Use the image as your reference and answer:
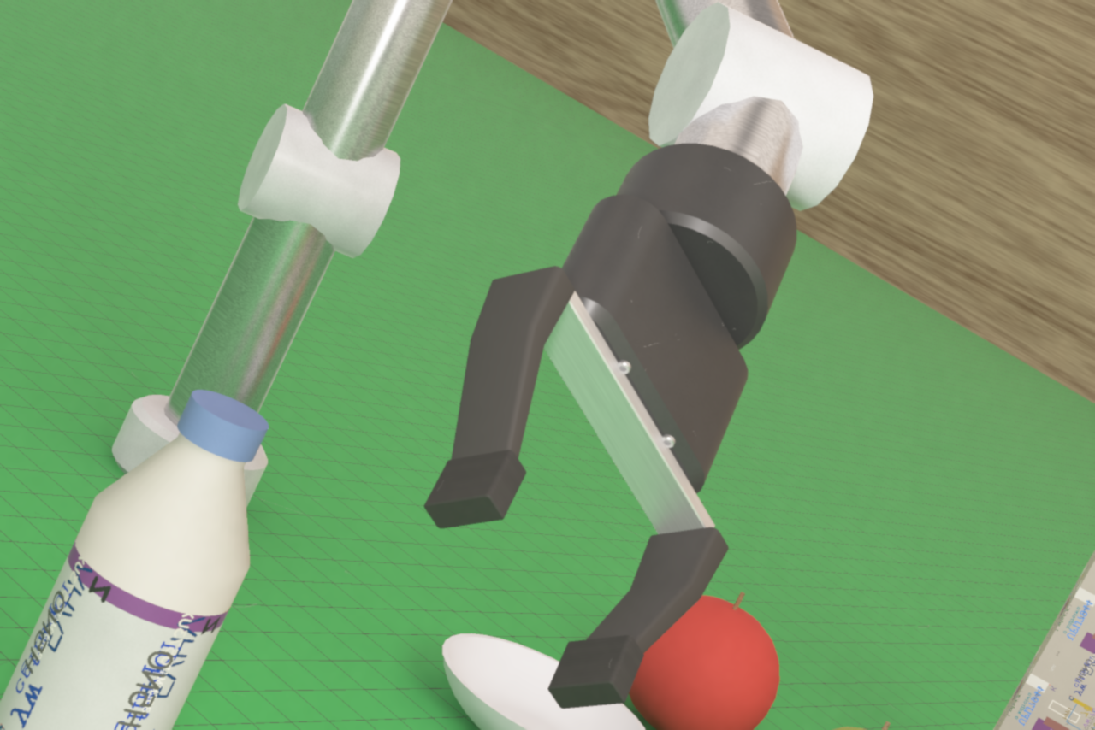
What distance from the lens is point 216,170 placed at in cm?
210.1

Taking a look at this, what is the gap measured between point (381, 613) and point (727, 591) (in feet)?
1.376

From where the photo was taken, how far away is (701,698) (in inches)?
47.41

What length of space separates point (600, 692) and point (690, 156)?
0.678 ft

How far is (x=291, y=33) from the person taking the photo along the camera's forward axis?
325.8cm

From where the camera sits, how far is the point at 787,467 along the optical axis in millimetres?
2058

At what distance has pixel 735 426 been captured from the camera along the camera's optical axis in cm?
212.1

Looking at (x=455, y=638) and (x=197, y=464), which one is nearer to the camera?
(x=197, y=464)

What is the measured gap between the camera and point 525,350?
2.363ft

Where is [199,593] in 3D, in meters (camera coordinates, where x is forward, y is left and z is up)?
(0.812, 0.123, -0.081)

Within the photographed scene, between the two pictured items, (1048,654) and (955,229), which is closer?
(1048,654)

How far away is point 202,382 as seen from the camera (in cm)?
122.1

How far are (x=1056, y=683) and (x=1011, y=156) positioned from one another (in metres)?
2.692

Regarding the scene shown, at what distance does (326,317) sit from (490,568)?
448mm

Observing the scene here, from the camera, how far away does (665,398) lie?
78.0 centimetres

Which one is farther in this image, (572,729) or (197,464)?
(572,729)

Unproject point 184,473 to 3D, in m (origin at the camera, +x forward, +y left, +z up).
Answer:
(0.812, 0.128, -0.039)
